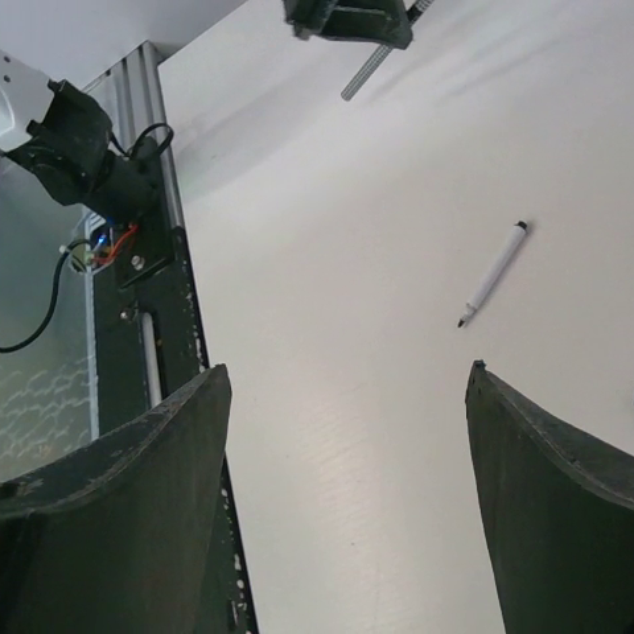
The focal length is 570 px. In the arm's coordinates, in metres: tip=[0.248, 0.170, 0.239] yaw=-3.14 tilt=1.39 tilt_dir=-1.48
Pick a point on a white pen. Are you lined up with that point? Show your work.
White pen: pixel (519, 230)
Going straight down, the gripper lands at: (518, 510)
Offset right in the picture ≈ 0.027 m
Offset up in the picture ≈ 0.187 m
Picture right, in the arm's axes = (cos(yaw), sin(yaw)) = (cos(-3.14), sin(-3.14)) = (-1.000, -0.002)
Picture up, in the arm's axes = (-sin(yaw), cos(yaw)) = (0.002, -1.000)
Move = offset right * picture right + offset up * picture up = 0.027 * (-1.000, -0.002) + 0.187 * (0.002, -1.000) = (-0.027, -0.187) m
Goal = tip + move = (0.248, 0.170) + (-0.027, -0.187) = (0.221, -0.017) m
Length of the move = sqrt((-0.027)^2 + (-0.187)^2) = 0.189 m
Lined up (within 0.02 m)? 0.189 >= 0.02, so no
